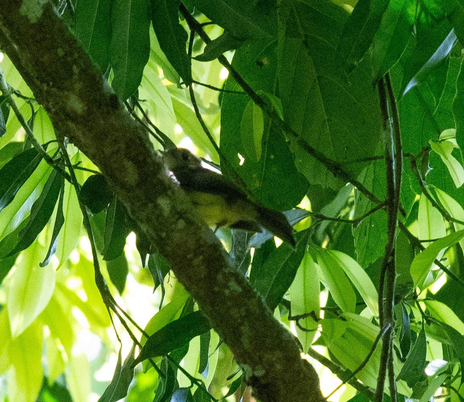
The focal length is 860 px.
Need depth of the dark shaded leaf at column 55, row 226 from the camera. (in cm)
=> approx. 71.1 centimeters
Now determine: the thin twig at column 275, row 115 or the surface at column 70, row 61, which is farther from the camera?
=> the thin twig at column 275, row 115
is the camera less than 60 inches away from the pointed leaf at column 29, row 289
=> yes
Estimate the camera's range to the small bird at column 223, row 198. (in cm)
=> approx. 73.9 centimeters
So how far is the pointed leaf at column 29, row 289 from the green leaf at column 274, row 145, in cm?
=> approx. 27.6 centimeters
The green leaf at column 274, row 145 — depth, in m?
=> approx. 0.737 meters
